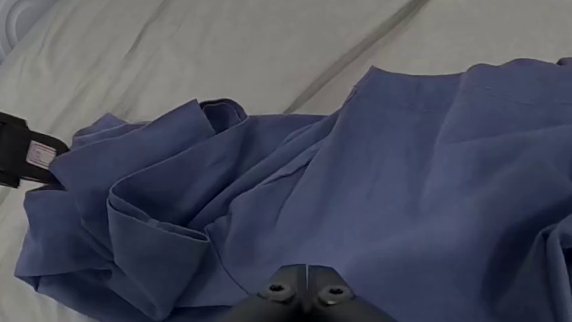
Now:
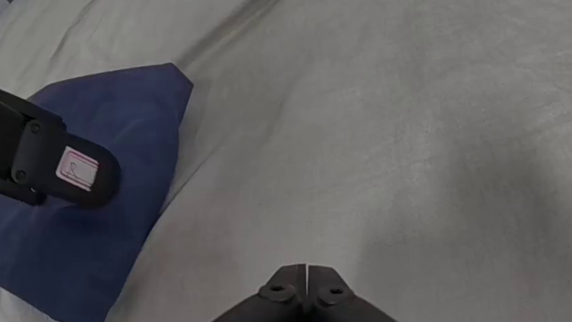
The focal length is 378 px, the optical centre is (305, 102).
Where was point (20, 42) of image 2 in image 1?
[85, 33]
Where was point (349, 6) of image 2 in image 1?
[495, 35]
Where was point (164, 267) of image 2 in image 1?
out of view
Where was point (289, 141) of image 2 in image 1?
hidden
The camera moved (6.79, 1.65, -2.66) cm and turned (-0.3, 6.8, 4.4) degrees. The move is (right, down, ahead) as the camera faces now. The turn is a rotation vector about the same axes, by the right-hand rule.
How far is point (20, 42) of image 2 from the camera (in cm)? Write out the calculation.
Same point in image 1: (85, 33)
Lens distortion: too large to triangulate
Estimated depth: about 63.5 cm
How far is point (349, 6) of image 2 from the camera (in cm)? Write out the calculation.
Same point in image 1: (495, 35)
Lens distortion: too large to triangulate
Estimated depth: about 29.0 cm
